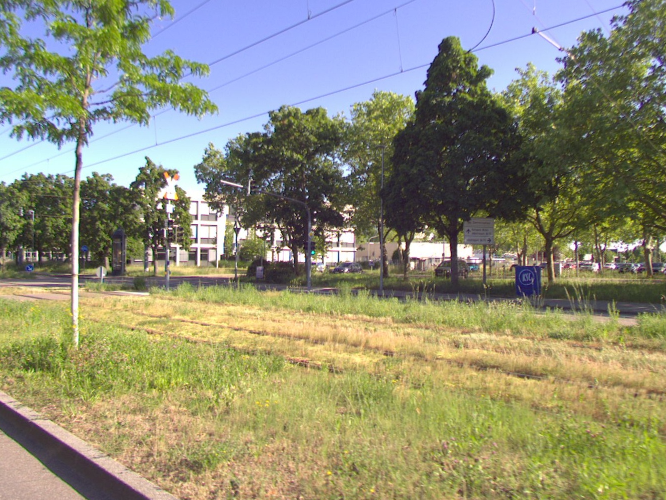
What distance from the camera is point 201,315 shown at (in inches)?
489

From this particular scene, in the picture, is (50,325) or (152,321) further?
(152,321)

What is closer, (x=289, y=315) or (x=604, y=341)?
(x=604, y=341)

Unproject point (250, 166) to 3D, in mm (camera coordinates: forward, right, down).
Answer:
(37299, -6177, -6047)

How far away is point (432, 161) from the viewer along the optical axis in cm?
2625

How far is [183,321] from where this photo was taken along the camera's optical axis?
430 inches

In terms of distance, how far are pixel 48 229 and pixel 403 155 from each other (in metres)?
55.5

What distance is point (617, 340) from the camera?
8840 mm

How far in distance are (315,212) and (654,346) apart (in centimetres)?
2802

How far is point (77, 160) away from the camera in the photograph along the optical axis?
6.48 meters

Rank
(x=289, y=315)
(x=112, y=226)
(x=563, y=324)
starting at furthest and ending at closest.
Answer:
(x=112, y=226)
(x=289, y=315)
(x=563, y=324)

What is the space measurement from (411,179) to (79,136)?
72.9ft

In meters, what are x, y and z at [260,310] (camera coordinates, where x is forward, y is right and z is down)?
(13.51, -1.96, 1.59)

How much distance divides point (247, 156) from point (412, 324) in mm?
28177

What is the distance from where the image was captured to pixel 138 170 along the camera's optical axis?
52.3m

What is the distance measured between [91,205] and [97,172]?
4.11m

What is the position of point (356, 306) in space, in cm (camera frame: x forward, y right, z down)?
(1360, 62, 148)

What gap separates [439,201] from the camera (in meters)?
26.3

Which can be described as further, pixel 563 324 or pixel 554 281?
pixel 554 281

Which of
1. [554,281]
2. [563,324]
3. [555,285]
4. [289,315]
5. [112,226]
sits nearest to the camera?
[563,324]

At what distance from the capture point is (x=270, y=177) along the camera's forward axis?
41.9 meters

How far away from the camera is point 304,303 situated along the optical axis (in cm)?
1510

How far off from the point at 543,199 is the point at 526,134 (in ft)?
25.9
